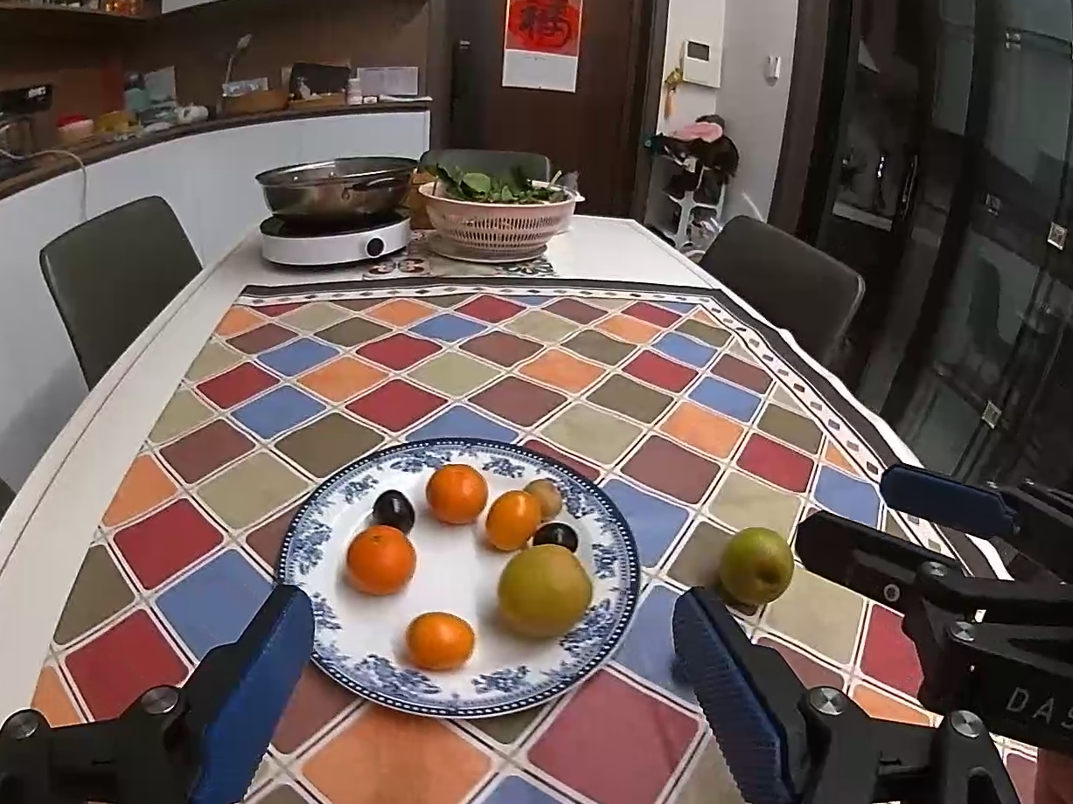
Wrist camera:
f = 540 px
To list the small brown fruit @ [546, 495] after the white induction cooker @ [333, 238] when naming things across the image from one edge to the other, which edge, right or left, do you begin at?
Left
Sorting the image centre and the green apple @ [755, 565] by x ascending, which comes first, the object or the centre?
The centre
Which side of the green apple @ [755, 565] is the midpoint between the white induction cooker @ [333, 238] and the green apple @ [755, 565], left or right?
Left
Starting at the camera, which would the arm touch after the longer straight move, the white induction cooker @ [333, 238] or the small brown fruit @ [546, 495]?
The white induction cooker
